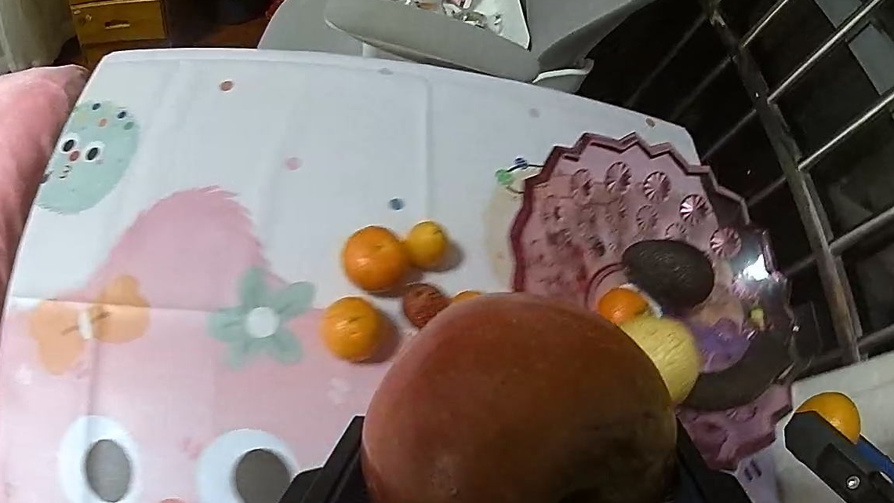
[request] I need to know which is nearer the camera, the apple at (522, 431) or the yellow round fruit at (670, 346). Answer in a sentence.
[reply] In the comparison between the apple at (522, 431) and the yellow round fruit at (670, 346), the closer to the camera is the apple.
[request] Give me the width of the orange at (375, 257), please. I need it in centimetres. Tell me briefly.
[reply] The orange at (375, 257) measures 4.6 centimetres across.
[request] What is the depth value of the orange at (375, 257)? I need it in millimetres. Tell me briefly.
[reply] The depth of the orange at (375, 257) is 303 millimetres.
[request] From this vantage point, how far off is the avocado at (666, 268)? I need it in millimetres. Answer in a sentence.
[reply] The distance from the camera to the avocado at (666, 268) is 372 millimetres.
